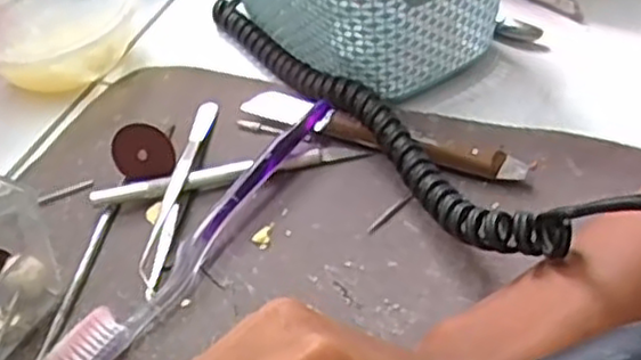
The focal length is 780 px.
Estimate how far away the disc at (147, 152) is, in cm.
39.6
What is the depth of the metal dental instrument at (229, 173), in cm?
39.1
